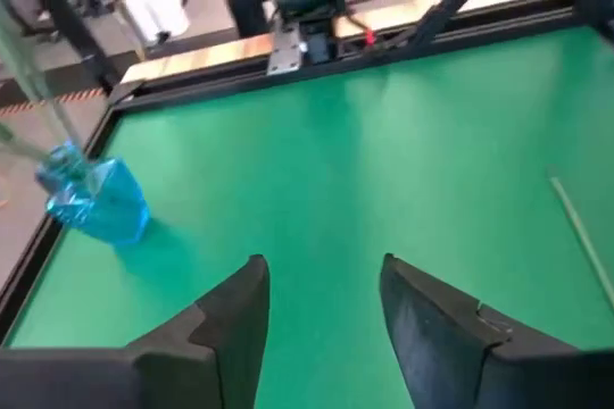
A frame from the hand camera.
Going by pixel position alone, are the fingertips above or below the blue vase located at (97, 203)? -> below
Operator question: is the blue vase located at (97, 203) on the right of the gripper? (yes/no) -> no
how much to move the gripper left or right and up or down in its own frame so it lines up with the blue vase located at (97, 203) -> left by 212mm; down by 69mm
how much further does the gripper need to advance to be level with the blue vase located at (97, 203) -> 257mm
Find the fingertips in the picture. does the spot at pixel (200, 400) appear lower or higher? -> lower
